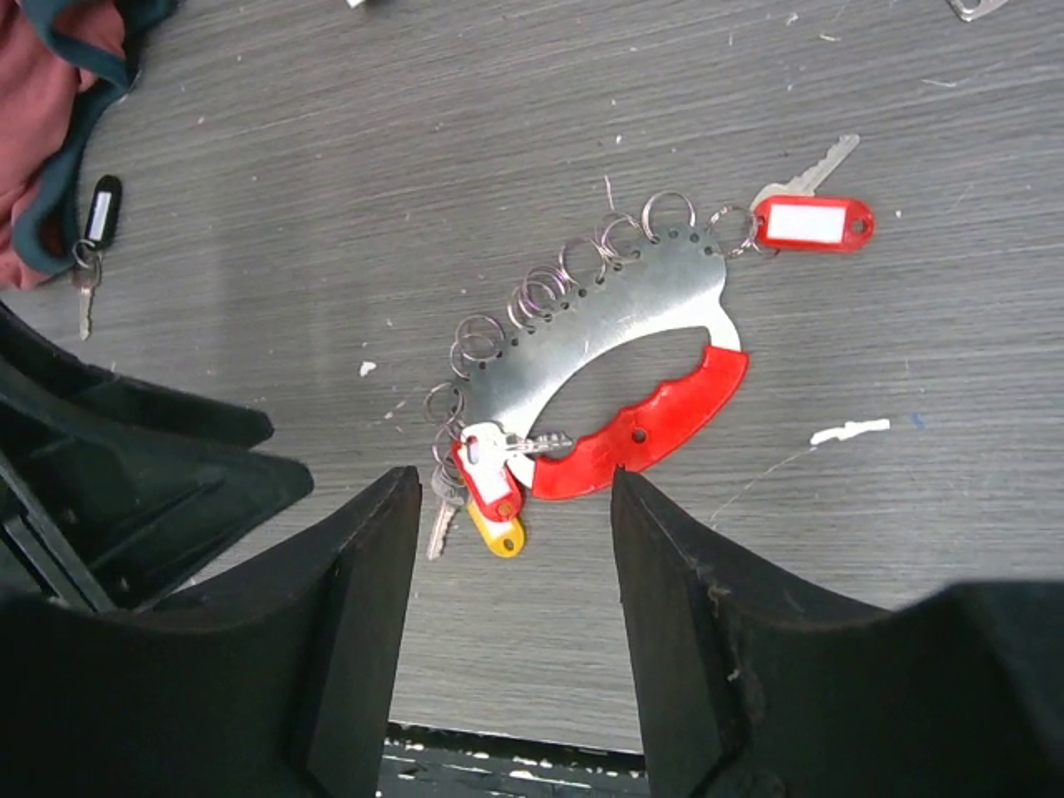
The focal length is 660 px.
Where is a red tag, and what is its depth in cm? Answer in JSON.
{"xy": [792, 223], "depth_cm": 27.5}
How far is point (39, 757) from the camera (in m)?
0.04
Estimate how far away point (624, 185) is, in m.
0.30
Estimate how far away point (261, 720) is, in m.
0.06
